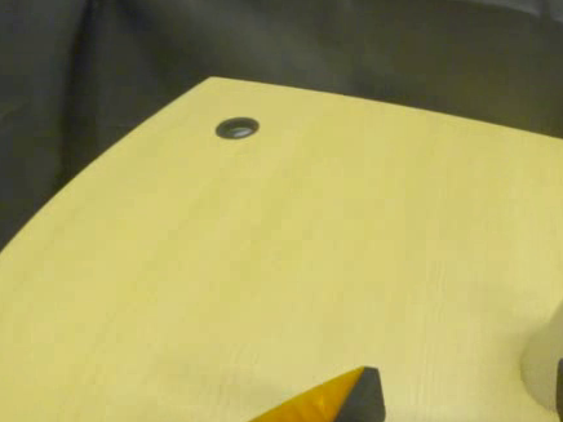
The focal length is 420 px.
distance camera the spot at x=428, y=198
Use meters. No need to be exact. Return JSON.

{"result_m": 0.42}

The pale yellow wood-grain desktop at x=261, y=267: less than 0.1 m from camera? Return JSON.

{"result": false}

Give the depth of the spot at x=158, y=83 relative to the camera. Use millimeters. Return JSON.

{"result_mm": 822}

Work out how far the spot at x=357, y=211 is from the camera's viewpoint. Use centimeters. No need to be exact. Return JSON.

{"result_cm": 41}

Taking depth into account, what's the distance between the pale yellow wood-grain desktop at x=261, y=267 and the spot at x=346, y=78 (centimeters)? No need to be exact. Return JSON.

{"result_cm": 41}

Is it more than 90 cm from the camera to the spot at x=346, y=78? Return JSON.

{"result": false}

